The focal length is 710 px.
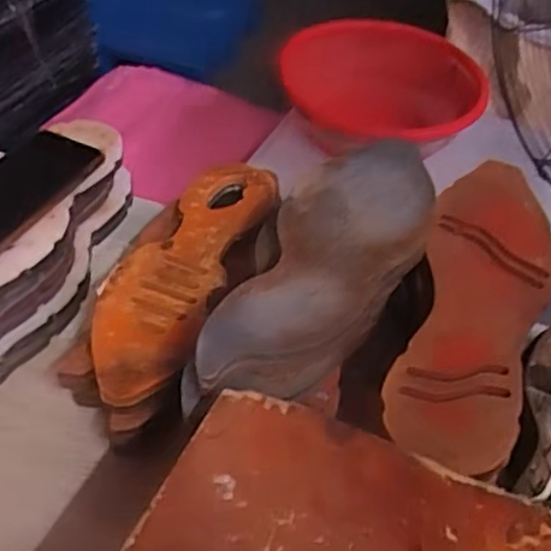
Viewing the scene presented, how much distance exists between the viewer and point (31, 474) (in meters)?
0.59

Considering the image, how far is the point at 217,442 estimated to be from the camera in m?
0.39

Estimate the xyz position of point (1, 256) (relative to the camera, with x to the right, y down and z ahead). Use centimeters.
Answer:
(-22.1, -1.5, 57.9)

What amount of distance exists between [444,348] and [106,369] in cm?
25.4

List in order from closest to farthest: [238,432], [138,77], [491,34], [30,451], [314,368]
[238,432] → [314,368] → [30,451] → [491,34] → [138,77]

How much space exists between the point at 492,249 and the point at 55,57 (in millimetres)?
1626

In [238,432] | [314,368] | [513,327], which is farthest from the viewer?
[513,327]

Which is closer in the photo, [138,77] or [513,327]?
[513,327]

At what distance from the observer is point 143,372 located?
21.27 inches

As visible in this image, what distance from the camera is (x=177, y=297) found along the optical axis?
0.60 meters

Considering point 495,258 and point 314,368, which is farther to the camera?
point 495,258

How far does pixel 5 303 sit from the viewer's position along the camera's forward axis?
23.00 inches

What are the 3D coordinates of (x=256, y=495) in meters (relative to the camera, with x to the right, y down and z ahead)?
(-0.010, 0.114, 0.366)

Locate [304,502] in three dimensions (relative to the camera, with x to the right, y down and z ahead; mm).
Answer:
(15, 117, 363)

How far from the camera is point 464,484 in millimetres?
373

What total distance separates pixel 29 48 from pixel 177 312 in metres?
1.39

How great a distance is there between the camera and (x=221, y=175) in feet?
2.33

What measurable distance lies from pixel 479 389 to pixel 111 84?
5.317ft

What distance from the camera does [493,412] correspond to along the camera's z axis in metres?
0.47

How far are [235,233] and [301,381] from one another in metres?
0.22

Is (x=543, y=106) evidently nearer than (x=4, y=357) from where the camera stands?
No

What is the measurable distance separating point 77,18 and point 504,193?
5.316ft

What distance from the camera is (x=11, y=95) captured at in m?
1.69
